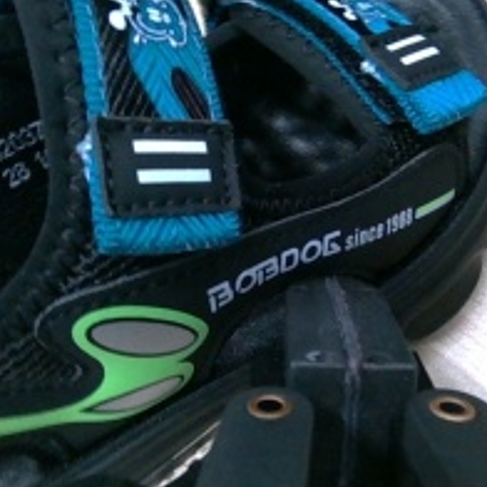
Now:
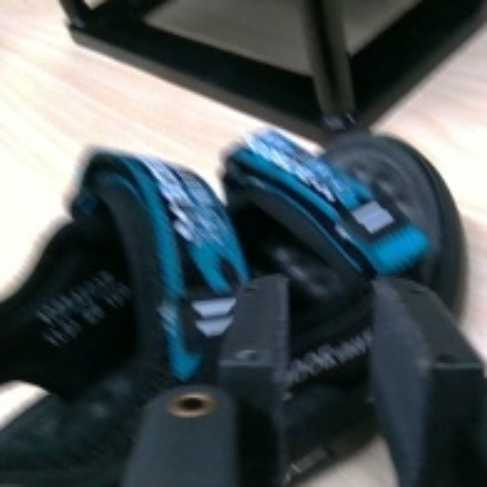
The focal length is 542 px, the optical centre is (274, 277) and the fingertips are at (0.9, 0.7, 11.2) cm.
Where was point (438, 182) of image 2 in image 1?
out of view
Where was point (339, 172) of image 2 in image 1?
out of view
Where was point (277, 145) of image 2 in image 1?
out of view
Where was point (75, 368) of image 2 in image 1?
[3, 251]
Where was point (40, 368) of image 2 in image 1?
out of view
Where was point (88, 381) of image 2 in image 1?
[17, 266]
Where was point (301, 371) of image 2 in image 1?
[290, 256]
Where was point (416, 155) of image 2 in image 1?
out of view
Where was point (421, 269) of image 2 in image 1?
[472, 137]
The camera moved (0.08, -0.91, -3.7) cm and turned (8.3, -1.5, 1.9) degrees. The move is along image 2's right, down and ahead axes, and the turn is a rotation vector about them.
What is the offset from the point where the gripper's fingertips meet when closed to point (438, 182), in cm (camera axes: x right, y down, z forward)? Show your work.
Same point in image 1: out of view, so can't triangulate
Depth by eye ≈ 17.3 cm
Right of the camera = (x − centre x) × depth / focal length = (438 − 274) × 17.3 / 542 = 5.2 cm
Down from the camera = (y − centre y) × depth / focal length = (182 − 277) × 17.3 / 542 = -3.0 cm
From the fingertips = (right, down, depth) − fingertips = (5.2, -3.0, 17.3) − (0.9, 0.7, 11.2) = (4.3, -3.7, 6.1) cm
Between the fingers? no
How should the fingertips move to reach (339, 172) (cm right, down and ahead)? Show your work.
Same point in image 1: out of view, so can't triangulate
Depth by eye ≈ 15.3 cm
Right of the camera = (x − centre x) × depth / focal length = (339 − 274) × 15.3 / 542 = 1.8 cm
Down from the camera = (y − centre y) × depth / focal length = (172 − 277) × 15.3 / 542 = -3.0 cm
From the fingertips = (right, down, depth) − fingertips = (1.8, -3.0, 15.3) − (0.9, 0.7, 11.2) = (0.9, -3.7, 4.1) cm
Between the fingers? no
